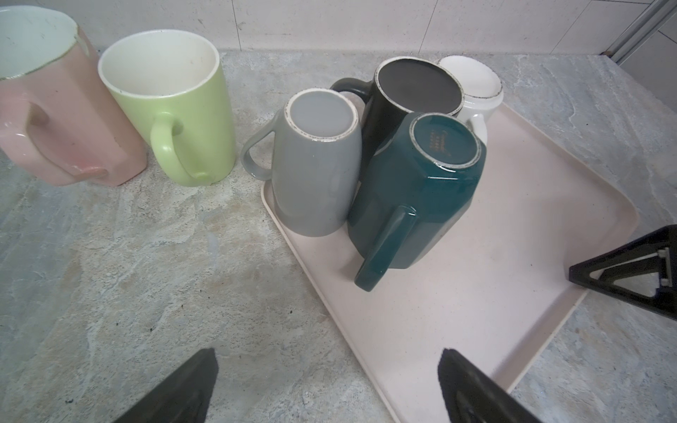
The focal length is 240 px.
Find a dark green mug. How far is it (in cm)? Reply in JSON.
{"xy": [426, 165], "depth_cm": 14.1}
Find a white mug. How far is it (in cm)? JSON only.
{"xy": [480, 81], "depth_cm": 24.3}
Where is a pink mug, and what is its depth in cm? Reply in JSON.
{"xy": [69, 135], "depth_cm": 17.8}
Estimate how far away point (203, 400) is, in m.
0.081
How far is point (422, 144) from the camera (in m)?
0.146
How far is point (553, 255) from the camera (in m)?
0.254
